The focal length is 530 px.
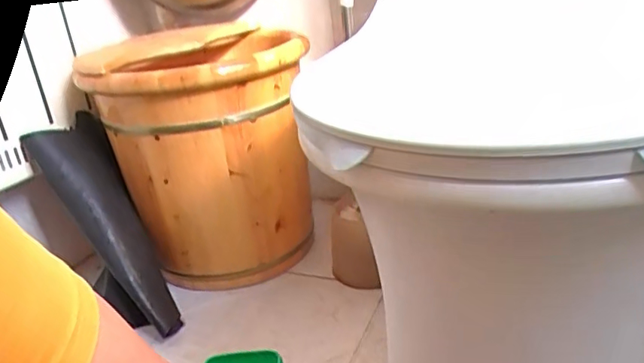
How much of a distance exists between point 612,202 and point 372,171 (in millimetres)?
137

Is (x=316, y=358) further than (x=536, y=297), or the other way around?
(x=316, y=358)

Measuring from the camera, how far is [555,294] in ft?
1.182

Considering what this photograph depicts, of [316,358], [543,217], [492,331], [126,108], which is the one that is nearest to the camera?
[543,217]

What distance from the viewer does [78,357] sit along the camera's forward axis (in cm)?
25.8

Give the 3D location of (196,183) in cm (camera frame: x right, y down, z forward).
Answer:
(-19.9, 0.3, 84.3)

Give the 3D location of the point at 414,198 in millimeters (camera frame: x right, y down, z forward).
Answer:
(58, 11, 331)

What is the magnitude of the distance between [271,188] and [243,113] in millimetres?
131

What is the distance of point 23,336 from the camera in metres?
0.232

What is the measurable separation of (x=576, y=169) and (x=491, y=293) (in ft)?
0.443

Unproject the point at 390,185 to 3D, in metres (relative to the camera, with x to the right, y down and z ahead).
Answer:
(0.043, 0.003, 0.333)

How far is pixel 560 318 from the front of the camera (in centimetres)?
37.5

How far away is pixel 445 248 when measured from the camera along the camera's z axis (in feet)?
1.189

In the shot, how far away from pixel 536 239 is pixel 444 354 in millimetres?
170

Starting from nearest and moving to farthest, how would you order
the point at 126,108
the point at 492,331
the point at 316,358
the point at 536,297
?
1. the point at 536,297
2. the point at 492,331
3. the point at 316,358
4. the point at 126,108

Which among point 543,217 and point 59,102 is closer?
point 543,217

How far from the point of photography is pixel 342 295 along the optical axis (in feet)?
2.885

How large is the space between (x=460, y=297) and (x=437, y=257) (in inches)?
1.77

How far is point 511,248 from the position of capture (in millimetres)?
337

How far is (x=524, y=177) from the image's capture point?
0.284 m

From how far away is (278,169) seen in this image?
867 millimetres

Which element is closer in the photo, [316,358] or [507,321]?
[507,321]
